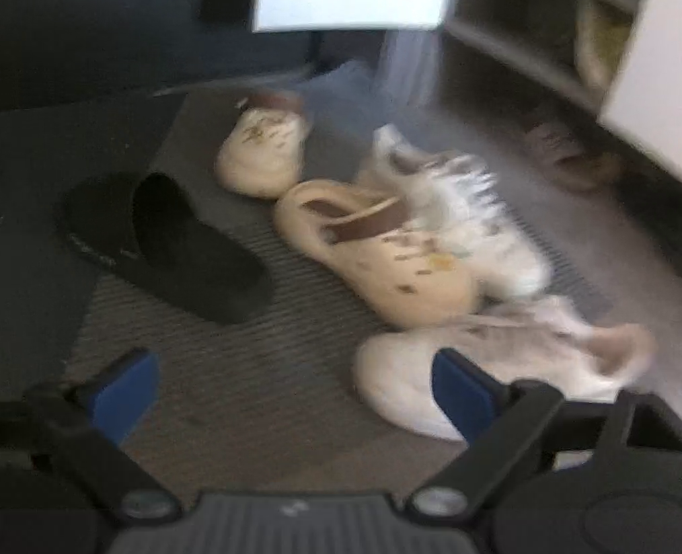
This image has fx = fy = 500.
How far away from the viewer does pixel <270, 290> sit (cm)? Answer in a sentence. I'd say 49.6 cm.
Say the depth of pixel <379, 472>. (Unit: cm) Tell me briefly. Maybe 38.4 cm.
does pixel <588, 359> exceed 80 cm in distance from the camera
True or false? false
distance camera pixel <288, 279>
(Unit: cm) Tell me briefly. 52.9 cm, roughly.
Is pixel <50, 140> nearer the camera than pixel <151, 42> is? True or false? true
camera to pixel <426, 385> distance pls
(Unit: cm) Tell me briefly. Approximately 39.8 cm.
